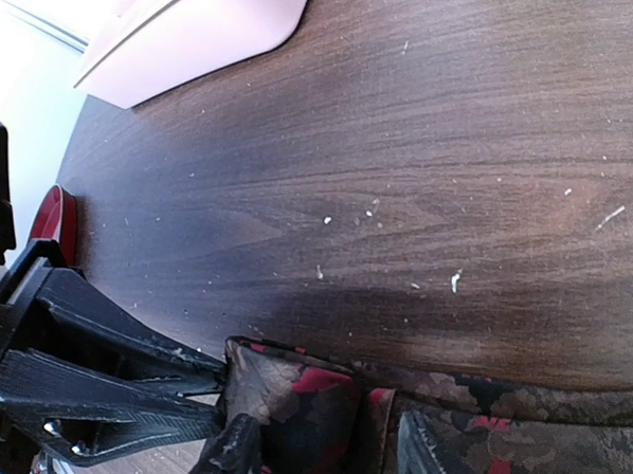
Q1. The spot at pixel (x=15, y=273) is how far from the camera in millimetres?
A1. It's 113 millimeters away.

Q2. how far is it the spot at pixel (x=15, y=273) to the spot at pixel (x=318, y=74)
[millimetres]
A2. About 191 millimeters apart.

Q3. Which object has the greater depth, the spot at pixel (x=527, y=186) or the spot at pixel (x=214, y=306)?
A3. The spot at pixel (x=214, y=306) is further.

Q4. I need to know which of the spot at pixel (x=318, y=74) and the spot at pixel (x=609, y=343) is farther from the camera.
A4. the spot at pixel (x=318, y=74)

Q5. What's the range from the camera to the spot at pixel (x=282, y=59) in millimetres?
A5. Roughly 226 millimeters from the viewpoint.

